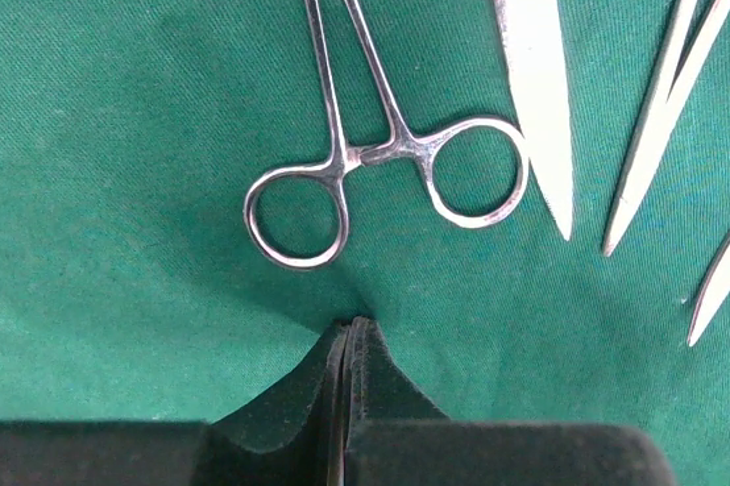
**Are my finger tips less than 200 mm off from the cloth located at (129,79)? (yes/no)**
Yes

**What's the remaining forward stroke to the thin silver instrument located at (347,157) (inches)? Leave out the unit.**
0.3

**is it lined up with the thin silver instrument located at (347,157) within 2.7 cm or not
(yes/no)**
No

